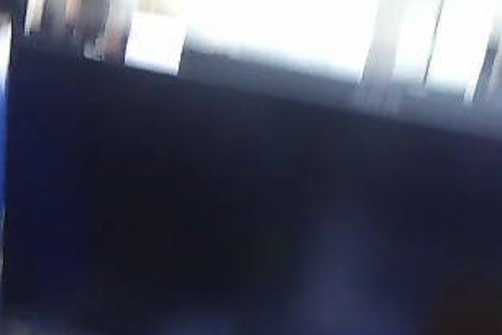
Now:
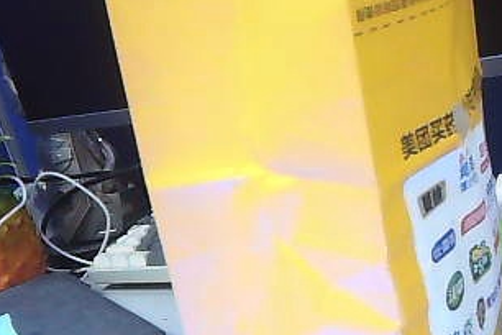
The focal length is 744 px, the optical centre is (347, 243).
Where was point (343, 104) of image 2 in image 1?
out of view
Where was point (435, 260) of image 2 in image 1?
out of view
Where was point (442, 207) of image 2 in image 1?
out of view
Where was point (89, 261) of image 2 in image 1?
out of view
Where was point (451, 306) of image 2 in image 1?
out of view
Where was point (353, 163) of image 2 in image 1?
out of view
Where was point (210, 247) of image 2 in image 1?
out of view
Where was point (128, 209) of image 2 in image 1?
out of view
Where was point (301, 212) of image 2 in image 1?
out of view
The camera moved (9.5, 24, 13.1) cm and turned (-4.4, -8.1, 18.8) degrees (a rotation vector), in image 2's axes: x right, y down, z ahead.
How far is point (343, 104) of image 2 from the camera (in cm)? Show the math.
Match in image 1: out of view, so can't triangulate
Estimated depth: about 24.1 cm
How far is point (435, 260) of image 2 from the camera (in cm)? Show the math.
Match in image 1: out of view, so can't triangulate
Estimated depth: about 27.6 cm
